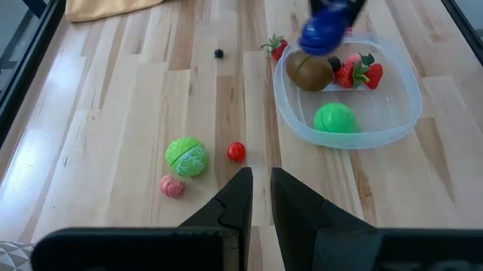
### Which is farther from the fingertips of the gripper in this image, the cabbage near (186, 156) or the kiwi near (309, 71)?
kiwi

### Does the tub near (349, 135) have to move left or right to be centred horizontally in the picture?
left

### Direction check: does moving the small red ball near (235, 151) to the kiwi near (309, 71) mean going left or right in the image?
right

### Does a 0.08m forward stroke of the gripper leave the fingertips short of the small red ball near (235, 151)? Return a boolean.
True

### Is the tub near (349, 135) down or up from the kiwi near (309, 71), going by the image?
down

